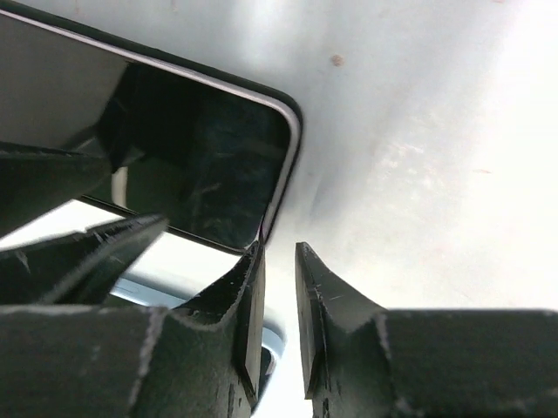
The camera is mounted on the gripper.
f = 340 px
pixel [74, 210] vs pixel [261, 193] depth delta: 0.030 m
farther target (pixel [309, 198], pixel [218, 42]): pixel [309, 198]
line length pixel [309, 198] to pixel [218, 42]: 0.074 m
